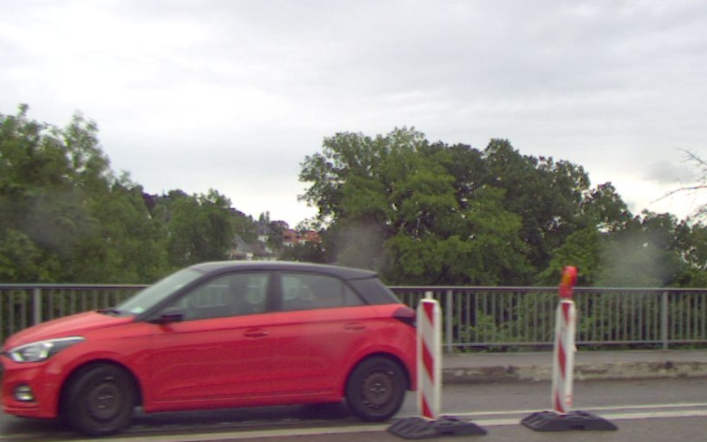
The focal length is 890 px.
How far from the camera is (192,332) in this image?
25.7ft

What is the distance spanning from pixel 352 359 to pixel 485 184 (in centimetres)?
5103

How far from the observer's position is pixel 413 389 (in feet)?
26.0

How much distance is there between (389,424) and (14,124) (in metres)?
33.4

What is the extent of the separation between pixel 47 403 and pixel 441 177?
4947 centimetres

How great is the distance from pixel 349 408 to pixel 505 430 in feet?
4.81

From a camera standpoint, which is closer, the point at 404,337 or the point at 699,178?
the point at 404,337

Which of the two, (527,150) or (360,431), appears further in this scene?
(527,150)

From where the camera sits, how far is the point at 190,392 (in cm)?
783

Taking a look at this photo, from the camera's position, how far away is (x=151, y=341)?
7.68 meters

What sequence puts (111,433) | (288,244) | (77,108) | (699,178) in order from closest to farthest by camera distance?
1. (111,433)
2. (699,178)
3. (77,108)
4. (288,244)

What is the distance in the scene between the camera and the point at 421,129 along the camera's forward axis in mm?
65722

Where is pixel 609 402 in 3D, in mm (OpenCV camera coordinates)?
(2760, 1879, 9474)

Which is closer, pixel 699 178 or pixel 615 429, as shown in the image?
pixel 615 429

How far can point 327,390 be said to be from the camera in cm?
832

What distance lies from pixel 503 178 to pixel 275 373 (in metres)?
55.1

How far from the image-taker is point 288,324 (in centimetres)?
820

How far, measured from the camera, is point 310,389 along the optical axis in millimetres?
8264

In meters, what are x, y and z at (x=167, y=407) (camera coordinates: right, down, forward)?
(-1.64, 1.58, 7.80)

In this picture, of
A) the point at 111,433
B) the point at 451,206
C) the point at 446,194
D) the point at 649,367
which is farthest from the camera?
the point at 451,206

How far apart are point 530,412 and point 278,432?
7.89ft

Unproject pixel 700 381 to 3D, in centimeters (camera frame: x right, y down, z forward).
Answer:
(445, 199, 1130)

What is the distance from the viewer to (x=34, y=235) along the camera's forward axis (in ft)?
108
